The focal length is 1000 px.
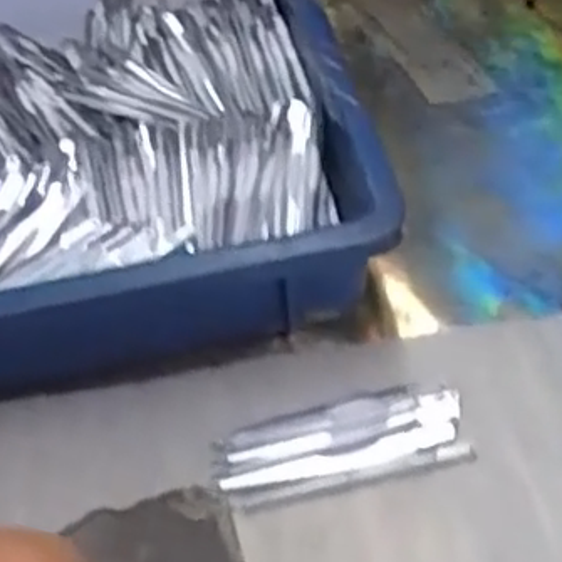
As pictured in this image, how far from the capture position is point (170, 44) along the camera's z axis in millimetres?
569

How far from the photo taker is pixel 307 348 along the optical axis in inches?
19.03

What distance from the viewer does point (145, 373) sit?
1.578 feet

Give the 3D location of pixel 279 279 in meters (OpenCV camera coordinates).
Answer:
(-0.001, -0.001, 0.428)

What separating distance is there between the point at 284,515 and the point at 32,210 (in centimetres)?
18.2

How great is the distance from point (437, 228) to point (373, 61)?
0.155 m

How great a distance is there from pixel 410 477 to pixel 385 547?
33mm

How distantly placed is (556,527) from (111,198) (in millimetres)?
245

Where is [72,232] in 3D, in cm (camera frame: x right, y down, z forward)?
(-9.5, -2.3, 46.2)

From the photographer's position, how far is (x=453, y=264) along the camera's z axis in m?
0.515

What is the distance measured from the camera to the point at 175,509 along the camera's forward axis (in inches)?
14.56

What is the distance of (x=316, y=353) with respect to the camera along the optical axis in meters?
0.482

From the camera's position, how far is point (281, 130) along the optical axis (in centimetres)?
50.2

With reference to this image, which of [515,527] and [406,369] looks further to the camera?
[406,369]

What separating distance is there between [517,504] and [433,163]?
21.5 cm

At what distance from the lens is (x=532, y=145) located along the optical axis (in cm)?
57.3

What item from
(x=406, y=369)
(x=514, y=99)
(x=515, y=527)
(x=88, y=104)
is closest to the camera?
(x=515, y=527)

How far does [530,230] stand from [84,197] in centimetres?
23.0

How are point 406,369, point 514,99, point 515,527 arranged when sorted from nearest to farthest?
1. point 515,527
2. point 406,369
3. point 514,99

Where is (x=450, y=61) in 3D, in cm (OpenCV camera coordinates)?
(10.7, -13.9, 61.9)

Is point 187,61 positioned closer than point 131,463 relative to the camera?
No

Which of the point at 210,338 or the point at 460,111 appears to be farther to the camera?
the point at 460,111

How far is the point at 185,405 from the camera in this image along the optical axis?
0.461 m
